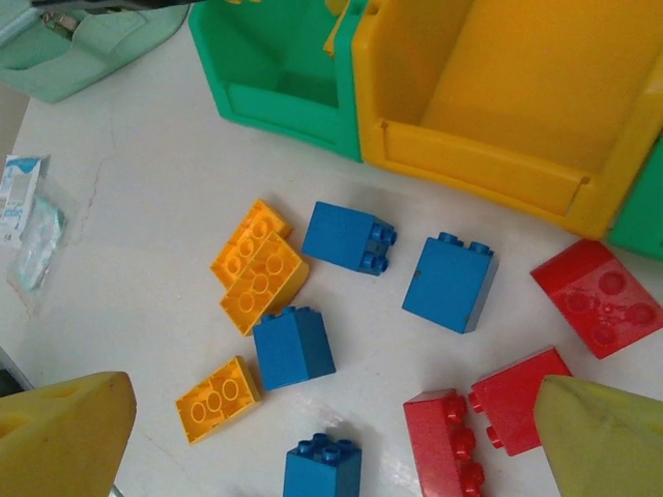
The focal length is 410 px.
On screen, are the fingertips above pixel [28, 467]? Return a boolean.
true
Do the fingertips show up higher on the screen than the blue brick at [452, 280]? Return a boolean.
false
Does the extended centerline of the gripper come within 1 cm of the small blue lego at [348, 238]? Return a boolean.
false
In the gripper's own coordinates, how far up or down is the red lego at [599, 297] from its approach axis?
down by 2.5 cm
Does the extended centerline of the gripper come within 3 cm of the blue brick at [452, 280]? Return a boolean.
false
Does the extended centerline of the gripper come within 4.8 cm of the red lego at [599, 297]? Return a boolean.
false
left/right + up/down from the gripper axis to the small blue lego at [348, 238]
right by 0.8 cm, down by 2.3 cm
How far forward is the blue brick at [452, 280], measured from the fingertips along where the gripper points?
9.6 cm
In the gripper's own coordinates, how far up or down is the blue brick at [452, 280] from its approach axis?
down by 2.7 cm
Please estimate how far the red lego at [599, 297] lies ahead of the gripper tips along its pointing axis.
7.8 cm
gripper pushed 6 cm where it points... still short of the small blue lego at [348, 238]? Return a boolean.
true
